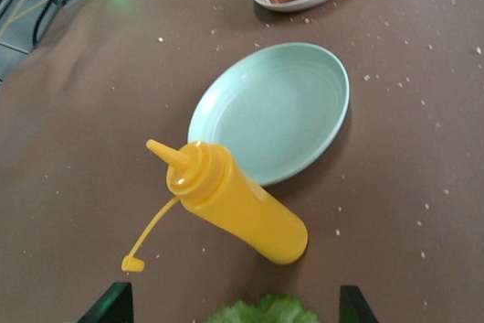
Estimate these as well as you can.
Decreasing the gripper's distance from the yellow mustard bottle requires a lateral move to the left.
Increasing the gripper's distance from the mint-green plate seen at <275, 109> requires a lateral move to the left.
the depth move for the yellow mustard bottle to reach the mint-green plate seen at <275, 109>, relative to the camera, is farther
The way the yellow mustard bottle must go, vertically in the frame, to land at the mint-green plate seen at <275, 109> is up.
